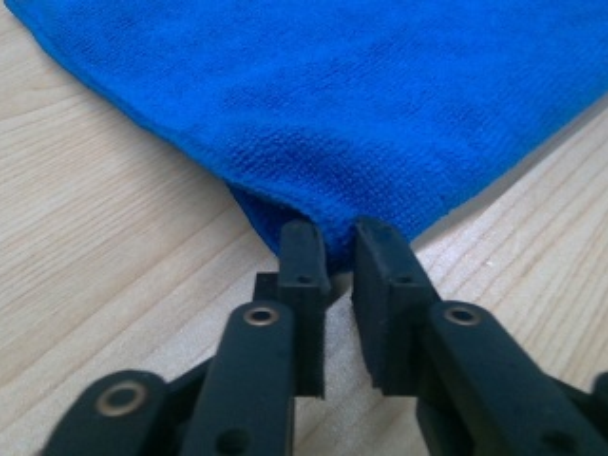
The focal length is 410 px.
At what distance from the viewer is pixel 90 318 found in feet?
0.375

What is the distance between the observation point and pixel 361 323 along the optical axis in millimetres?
91

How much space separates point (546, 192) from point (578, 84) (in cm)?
3.9

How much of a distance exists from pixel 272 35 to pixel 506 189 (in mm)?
106

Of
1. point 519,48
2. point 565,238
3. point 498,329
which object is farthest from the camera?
point 519,48

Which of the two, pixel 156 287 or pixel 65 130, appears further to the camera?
pixel 65 130

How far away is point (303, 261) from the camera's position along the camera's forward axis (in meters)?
0.082

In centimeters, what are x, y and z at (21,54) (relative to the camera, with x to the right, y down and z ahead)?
(-12.2, -7.5, 17.3)

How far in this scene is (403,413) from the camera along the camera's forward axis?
0.101m

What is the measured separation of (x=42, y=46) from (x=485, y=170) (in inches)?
7.15

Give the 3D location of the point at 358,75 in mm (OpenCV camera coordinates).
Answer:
(19, -53, 144)

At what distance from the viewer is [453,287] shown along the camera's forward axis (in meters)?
0.116

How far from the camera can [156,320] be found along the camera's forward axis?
0.373 feet

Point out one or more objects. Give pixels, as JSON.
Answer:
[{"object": "cloth", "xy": [346, 114]}]

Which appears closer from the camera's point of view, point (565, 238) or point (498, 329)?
point (498, 329)

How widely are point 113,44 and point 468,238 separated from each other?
155 mm

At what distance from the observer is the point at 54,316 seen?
115mm

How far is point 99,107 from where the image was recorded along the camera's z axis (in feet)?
0.510
